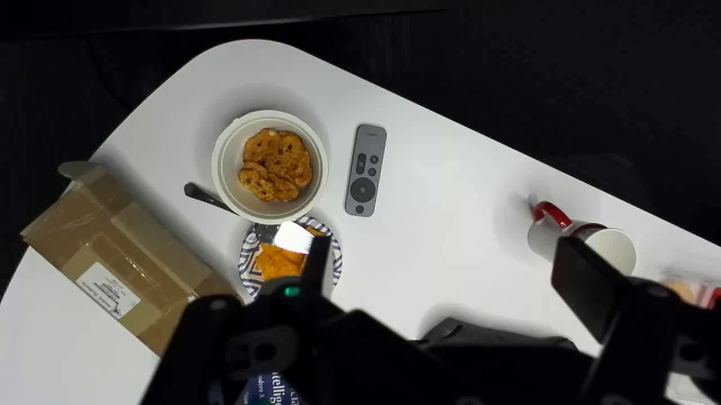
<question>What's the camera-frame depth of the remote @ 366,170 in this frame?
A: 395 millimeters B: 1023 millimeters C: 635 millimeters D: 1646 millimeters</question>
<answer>C</answer>
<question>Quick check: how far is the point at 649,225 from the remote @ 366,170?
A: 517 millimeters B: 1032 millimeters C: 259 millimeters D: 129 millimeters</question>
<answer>A</answer>
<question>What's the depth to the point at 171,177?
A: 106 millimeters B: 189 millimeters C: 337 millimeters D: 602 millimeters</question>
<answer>D</answer>
